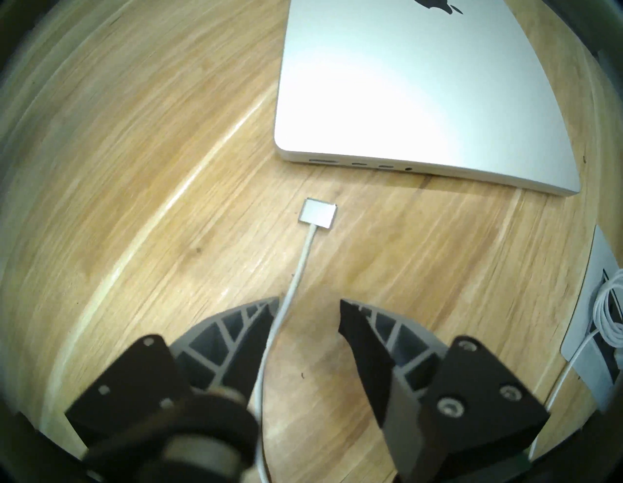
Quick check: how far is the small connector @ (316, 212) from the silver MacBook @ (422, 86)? About 3.9 inches apart.
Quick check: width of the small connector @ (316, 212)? About 0.7 inches across.
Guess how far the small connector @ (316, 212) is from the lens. The camera is 4.8 inches from the small connector @ (316, 212).
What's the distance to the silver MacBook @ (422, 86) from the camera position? Maybe 5.0 inches.
